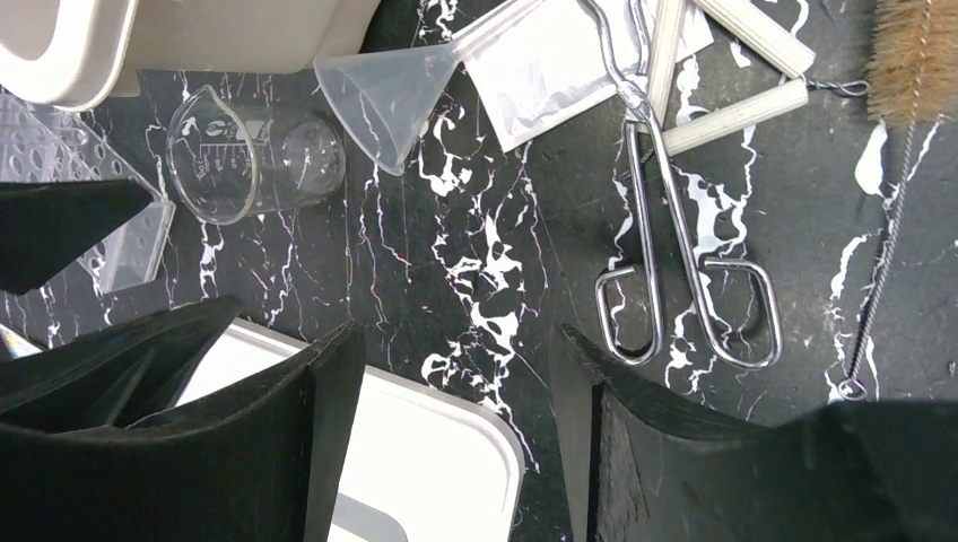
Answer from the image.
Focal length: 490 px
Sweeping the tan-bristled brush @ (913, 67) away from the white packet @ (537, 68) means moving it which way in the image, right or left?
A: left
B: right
B: right

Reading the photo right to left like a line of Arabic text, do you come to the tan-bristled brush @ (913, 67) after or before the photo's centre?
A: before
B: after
A: before

